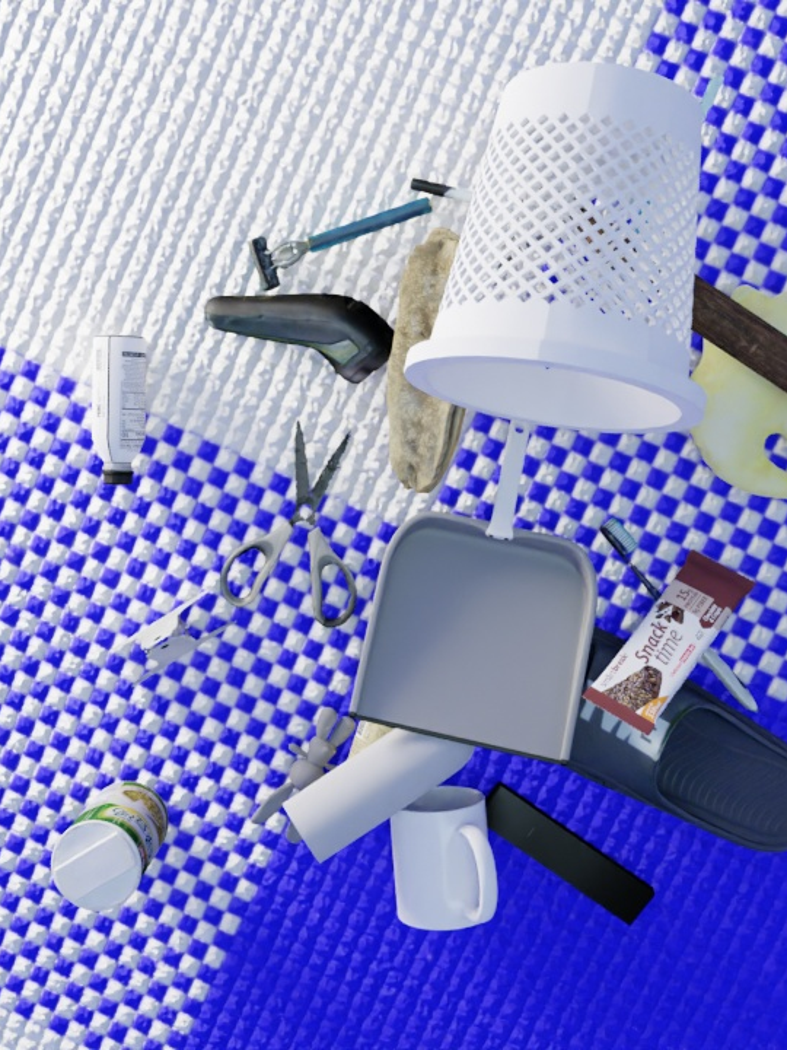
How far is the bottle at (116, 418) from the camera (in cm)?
104.1
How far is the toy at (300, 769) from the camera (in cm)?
105.9
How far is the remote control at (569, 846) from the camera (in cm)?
105.7
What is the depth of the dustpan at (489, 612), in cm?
100.6
